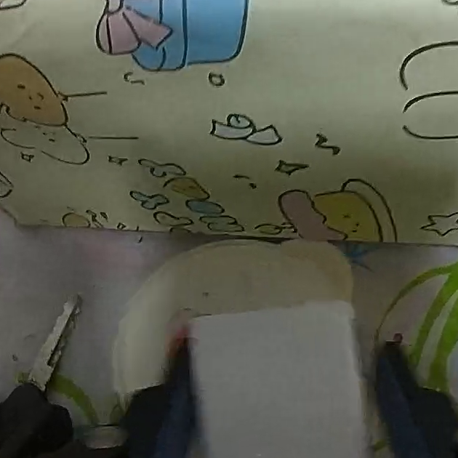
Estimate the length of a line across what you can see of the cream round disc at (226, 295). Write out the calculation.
Physical size ~ 7.9 cm
Edges: (113, 346), (334, 247)
Size in pixels = sqrt((334 - 113)**2 + (346 - 247)**2) = 242 px
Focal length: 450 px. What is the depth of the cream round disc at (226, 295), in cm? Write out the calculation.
Depth = focal length * physical size / size in pixels = 450 * 7.9 / 242 = 14.7 cm
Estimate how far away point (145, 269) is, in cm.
15.0
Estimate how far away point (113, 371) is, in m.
0.135
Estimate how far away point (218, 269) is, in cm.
14.0
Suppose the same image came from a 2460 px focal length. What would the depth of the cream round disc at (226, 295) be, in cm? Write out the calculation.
Depth = focal length * physical size / size in pixels = 2460 * 7.9 / 242 = 80.3 cm
